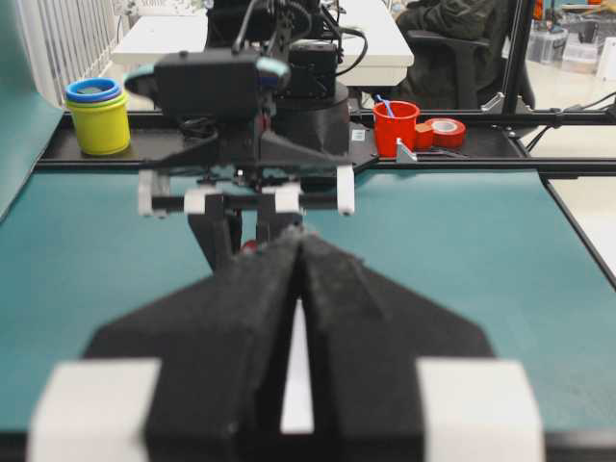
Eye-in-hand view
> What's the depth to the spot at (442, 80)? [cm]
approximately 181 cm
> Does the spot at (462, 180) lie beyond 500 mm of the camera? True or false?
true
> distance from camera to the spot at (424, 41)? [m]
approximately 1.75 m
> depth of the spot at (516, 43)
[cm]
approximately 94 cm
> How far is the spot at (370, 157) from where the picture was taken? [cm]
approximately 82 cm
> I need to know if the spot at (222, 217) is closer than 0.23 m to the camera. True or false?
false
